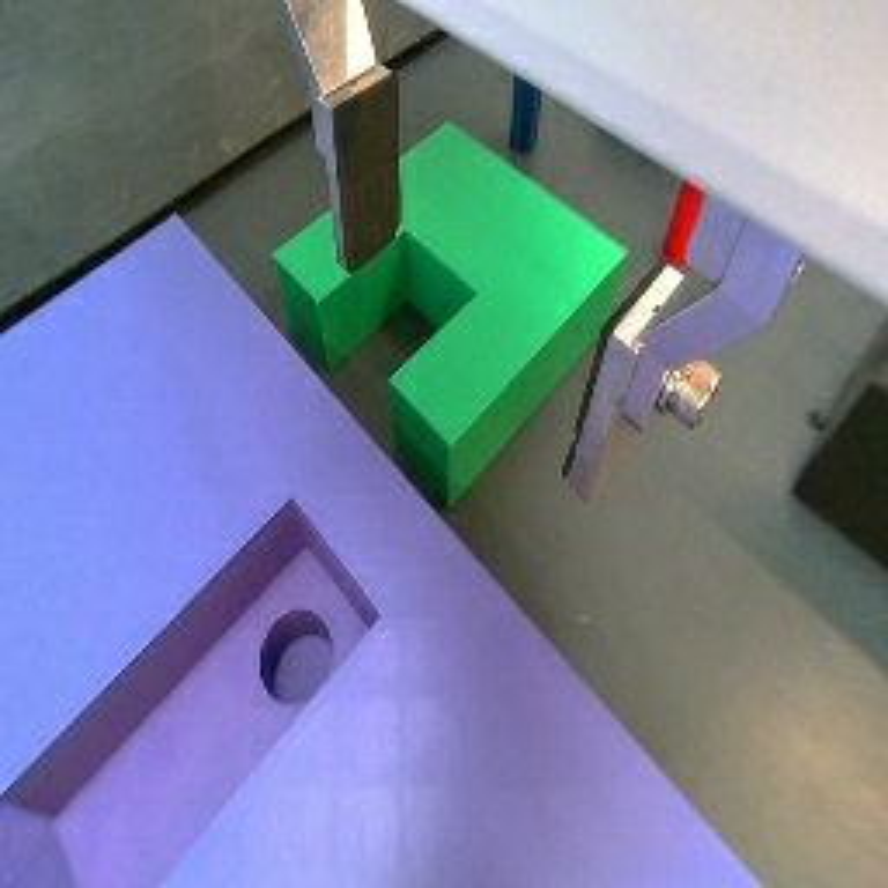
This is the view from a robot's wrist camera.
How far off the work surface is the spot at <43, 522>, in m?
0.054m

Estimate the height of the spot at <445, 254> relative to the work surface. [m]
0.029m

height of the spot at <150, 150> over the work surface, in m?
0.022m

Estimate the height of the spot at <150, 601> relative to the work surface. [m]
0.054m

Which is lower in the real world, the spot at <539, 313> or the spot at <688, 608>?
the spot at <688, 608>

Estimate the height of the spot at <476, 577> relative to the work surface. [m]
0.054m

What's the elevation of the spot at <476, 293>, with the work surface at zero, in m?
0.029m

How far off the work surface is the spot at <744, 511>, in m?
0.000m

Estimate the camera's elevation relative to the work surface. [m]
0.172m

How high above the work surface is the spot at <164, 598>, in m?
0.054m

